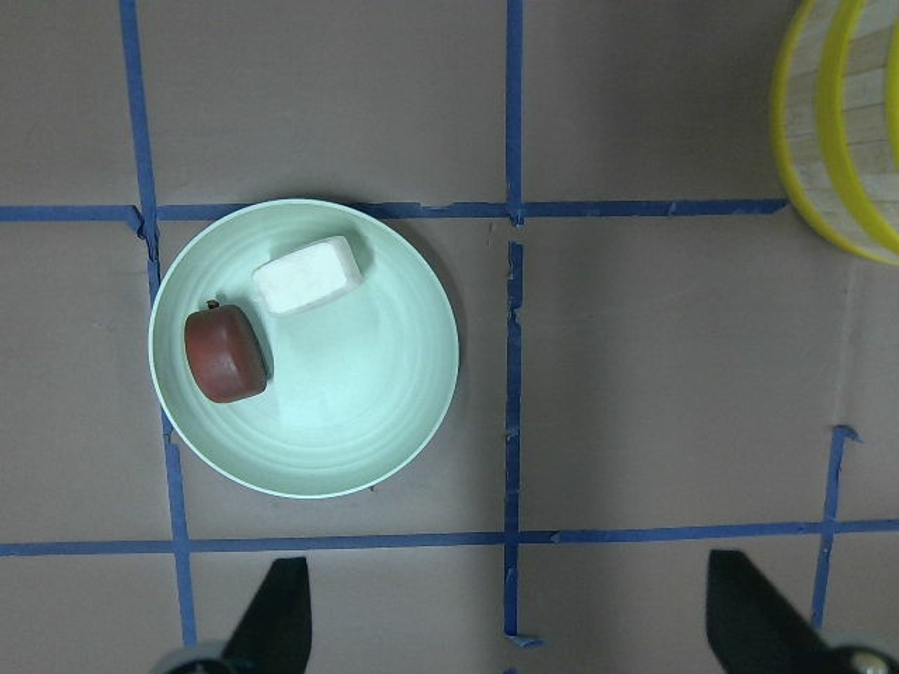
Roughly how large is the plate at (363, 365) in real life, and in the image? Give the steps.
True span ≈ 20.0 cm
Edges: (149, 348), (458, 348)
Span in the image = 458 − 149 = 309 px
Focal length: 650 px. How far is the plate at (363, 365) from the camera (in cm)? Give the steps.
Distance from the camera = focal length × true span / span in the image = 650 × 20.0 / 309 = 42.1 cm
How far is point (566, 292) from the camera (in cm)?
45.2
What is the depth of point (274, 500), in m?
0.473
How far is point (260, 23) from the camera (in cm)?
40.9
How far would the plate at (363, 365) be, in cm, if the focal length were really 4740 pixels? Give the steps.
Distance from the camera = focal length × true span / span in the image = 4740 × 20.0 / 309 = 306.8 cm
